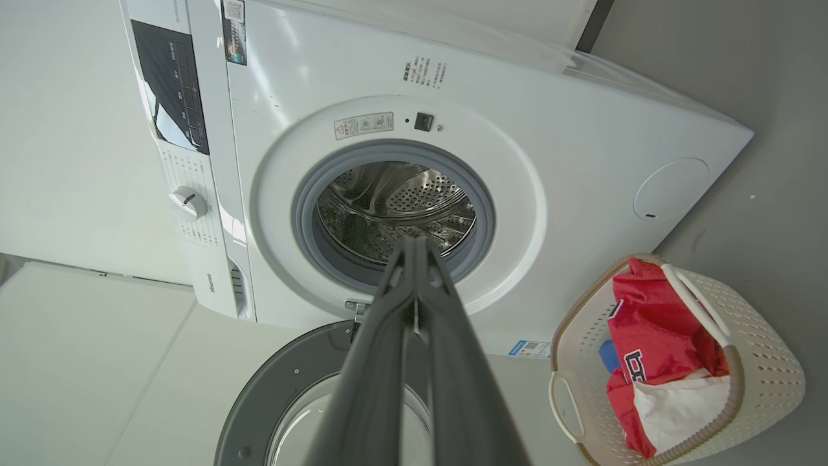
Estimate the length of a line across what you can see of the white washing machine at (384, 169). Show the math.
Physical size ≈ 80.5 cm
Edge pixels: (157, 141), (689, 208)
Apparent size = √((689 − 157)² + (208 − 141)²) = 536 px
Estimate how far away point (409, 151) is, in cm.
45.0
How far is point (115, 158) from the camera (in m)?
0.99
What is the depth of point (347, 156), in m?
0.46
